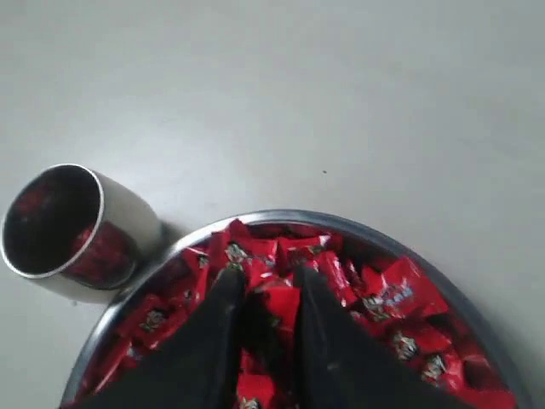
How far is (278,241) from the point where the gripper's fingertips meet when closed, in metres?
0.112

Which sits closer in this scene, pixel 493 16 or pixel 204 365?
pixel 204 365

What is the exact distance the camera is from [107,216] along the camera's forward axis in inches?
8.95

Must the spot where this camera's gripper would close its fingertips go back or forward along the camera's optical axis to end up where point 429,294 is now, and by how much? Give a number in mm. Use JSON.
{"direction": "forward", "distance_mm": 77}

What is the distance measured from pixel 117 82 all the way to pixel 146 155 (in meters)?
0.090

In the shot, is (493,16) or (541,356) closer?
(541,356)

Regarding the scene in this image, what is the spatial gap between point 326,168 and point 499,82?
124mm

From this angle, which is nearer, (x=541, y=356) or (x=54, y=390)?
(x=541, y=356)

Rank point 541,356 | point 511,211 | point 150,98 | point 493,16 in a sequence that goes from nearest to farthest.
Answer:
point 541,356 → point 511,211 → point 493,16 → point 150,98

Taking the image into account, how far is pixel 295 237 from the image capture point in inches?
9.50

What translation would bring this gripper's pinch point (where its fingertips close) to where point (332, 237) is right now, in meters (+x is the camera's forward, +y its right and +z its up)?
(0.108, 0.034, 0.004)

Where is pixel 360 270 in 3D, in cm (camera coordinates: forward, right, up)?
(23.3, 5.0, -4.6)

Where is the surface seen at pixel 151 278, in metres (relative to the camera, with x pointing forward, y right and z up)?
(0.247, -0.070, -0.053)

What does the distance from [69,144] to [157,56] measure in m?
0.108

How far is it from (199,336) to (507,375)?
154mm

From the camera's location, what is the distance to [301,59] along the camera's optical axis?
0.330 metres

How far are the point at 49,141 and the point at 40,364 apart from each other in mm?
184

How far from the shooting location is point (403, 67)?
301mm

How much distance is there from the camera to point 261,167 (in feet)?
0.984

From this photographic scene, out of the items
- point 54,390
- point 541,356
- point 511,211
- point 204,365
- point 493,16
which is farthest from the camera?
point 493,16

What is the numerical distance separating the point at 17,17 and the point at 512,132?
49.8cm

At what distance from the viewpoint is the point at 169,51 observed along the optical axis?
1.230 ft

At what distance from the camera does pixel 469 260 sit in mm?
236

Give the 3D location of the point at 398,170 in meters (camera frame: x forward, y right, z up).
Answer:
(0.270, 0.082, 0.010)

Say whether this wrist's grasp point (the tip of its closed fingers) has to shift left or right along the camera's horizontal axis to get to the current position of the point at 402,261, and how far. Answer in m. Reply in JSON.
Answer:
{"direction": "right", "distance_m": 0.064}

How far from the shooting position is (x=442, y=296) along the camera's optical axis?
0.643 ft

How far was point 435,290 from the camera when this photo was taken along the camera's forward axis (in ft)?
0.645
